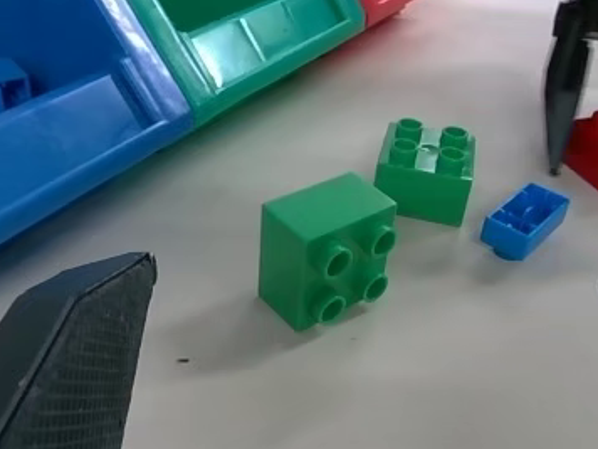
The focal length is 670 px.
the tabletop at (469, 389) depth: 16.3 centimetres
